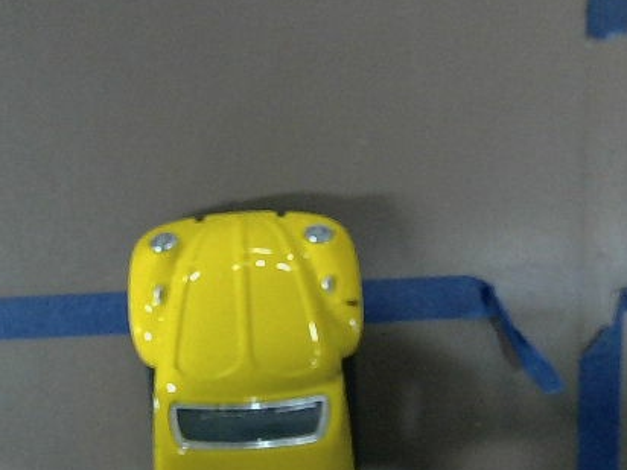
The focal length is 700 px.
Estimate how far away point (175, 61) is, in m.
0.16
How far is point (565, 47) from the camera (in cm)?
15.6
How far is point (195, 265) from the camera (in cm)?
14.4
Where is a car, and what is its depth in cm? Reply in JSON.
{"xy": [245, 298], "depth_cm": 14.1}
